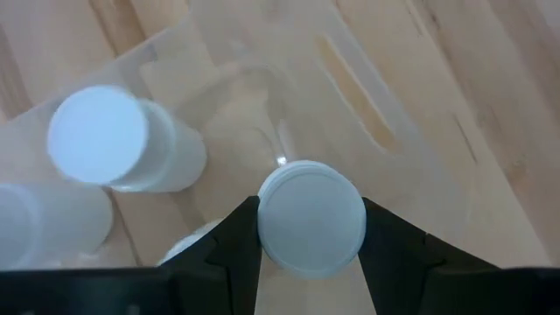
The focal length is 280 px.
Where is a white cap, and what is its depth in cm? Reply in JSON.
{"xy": [311, 208], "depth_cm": 9.2}
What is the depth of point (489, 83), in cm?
17.7
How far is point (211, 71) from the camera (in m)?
0.18
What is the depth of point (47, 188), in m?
0.13
